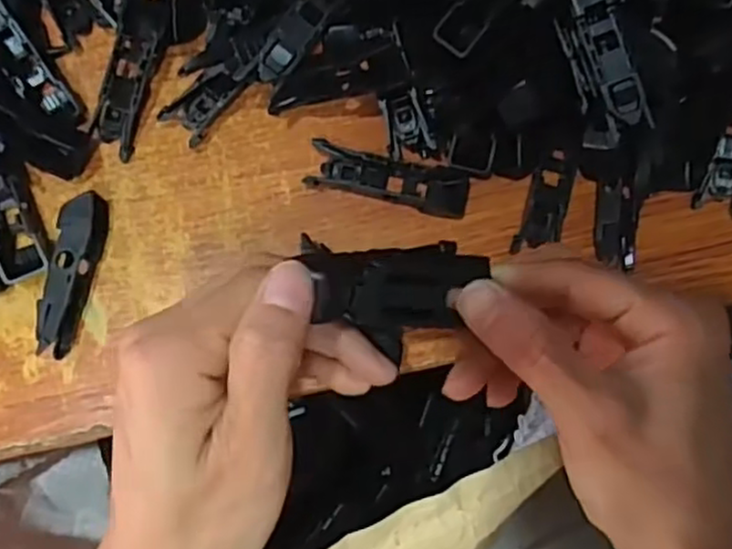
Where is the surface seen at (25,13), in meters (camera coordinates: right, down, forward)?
(-0.148, -0.113, 0.306)

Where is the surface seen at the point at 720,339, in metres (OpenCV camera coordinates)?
(0.106, 0.019, 0.214)

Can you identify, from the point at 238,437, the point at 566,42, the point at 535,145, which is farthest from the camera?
the point at 535,145

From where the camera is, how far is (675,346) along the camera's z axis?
0.210m

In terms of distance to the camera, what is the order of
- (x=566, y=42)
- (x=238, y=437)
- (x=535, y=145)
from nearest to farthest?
(x=238, y=437) → (x=566, y=42) → (x=535, y=145)

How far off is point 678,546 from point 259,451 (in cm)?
12.2

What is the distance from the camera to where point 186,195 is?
0.308m

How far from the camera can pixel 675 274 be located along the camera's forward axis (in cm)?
31.1

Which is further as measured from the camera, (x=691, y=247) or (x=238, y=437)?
(x=691, y=247)

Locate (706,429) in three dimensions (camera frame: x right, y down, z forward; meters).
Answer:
(0.098, 0.044, 0.206)

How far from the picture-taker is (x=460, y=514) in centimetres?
28.5

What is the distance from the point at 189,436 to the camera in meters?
0.190

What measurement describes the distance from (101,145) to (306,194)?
0.092m

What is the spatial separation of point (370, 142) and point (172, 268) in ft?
0.334

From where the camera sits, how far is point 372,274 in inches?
8.58

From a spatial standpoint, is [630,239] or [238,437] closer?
[238,437]

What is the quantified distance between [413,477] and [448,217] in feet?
0.462

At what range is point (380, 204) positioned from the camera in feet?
1.022

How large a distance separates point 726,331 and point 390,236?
14.1cm

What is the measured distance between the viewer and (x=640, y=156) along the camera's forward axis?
11.60 inches

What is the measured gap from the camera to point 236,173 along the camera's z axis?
0.311 meters

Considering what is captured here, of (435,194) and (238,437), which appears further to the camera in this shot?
(435,194)

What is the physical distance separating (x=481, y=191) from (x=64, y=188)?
183mm
